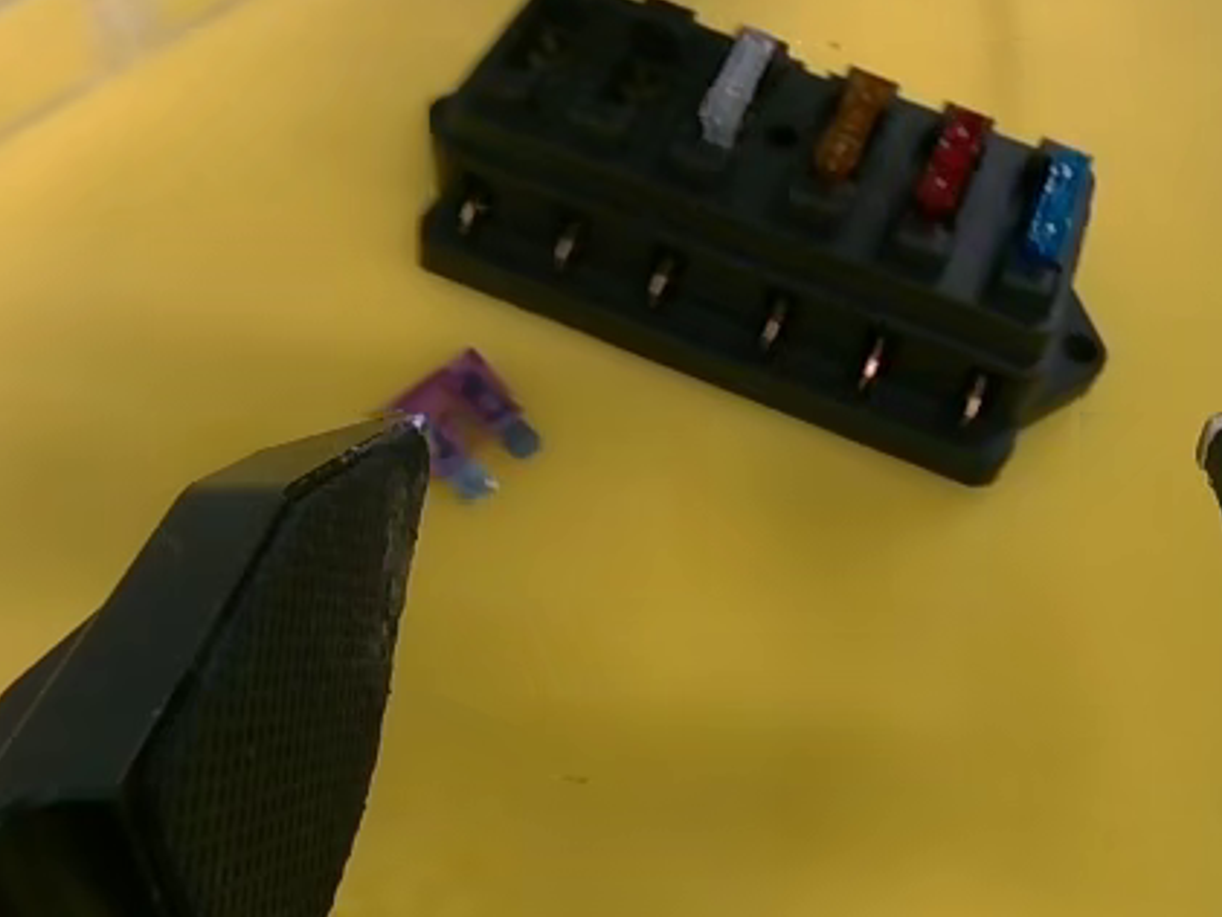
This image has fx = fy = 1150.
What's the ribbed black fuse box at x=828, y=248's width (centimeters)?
Something like 4.9 centimeters.

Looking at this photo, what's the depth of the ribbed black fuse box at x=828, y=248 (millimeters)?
Close to 158 millimeters.

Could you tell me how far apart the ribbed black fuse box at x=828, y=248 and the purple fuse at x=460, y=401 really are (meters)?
Approximately 0.058 meters.

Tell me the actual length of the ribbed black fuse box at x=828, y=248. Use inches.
That's around 4.2 inches.

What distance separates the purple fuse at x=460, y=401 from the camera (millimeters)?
I'd say 168 millimeters.

